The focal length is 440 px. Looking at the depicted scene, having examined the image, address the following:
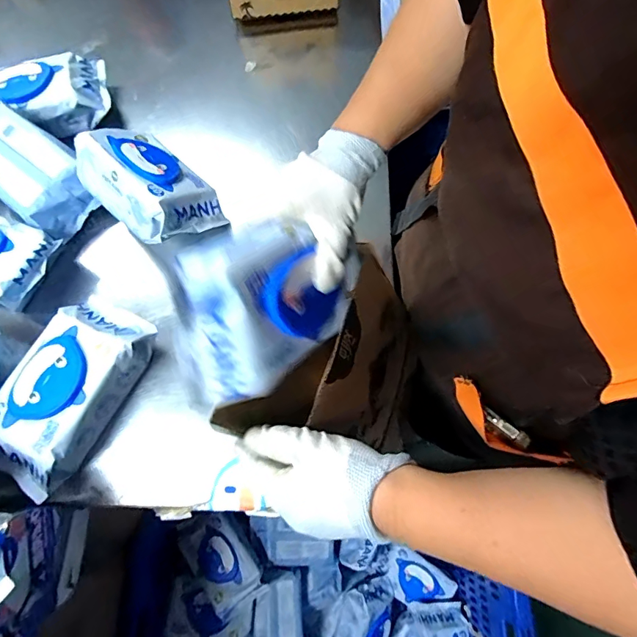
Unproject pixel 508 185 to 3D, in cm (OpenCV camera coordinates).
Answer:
(10.9, -7.7, 24.7)

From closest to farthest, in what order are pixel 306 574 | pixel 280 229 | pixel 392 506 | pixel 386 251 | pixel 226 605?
pixel 392 506
pixel 280 229
pixel 386 251
pixel 226 605
pixel 306 574

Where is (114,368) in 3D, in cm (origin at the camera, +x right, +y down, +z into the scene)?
(-23.7, 5.6, 51.3)

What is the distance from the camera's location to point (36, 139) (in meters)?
0.601

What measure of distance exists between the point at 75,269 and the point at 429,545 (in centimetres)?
57.6

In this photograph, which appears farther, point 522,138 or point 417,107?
point 417,107

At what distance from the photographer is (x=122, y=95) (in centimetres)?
72.5

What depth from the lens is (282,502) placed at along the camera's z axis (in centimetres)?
34.5

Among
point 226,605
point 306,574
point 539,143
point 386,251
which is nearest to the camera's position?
point 539,143

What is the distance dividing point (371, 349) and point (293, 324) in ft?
0.375

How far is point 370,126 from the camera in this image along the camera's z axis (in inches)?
14.59

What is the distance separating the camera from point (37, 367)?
0.500 metres

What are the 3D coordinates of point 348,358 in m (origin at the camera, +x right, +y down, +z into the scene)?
(0.027, 0.035, 0.397)

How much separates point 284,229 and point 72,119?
519mm

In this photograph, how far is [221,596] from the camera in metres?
0.869

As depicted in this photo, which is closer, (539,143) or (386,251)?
(539,143)

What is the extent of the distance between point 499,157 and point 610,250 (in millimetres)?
88

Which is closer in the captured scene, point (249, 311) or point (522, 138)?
point (522, 138)

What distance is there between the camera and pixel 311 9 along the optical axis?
72.9cm

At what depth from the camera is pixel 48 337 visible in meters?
0.520

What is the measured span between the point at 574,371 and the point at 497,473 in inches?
4.78

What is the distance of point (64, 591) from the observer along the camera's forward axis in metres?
0.544

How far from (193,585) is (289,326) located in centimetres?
80.5
